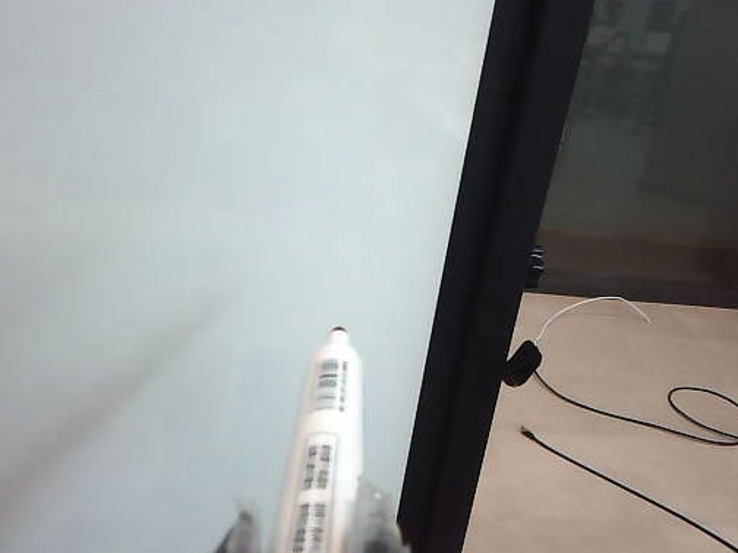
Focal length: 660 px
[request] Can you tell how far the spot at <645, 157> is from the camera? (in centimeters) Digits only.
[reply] 242.5
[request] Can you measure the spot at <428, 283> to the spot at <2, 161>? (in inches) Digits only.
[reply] 7.6
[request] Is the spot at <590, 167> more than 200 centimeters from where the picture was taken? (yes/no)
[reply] yes
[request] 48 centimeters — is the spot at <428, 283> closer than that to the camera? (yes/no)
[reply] yes
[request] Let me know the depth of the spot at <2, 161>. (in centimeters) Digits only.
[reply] 27.7
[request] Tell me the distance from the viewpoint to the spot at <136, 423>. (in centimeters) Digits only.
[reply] 33.3
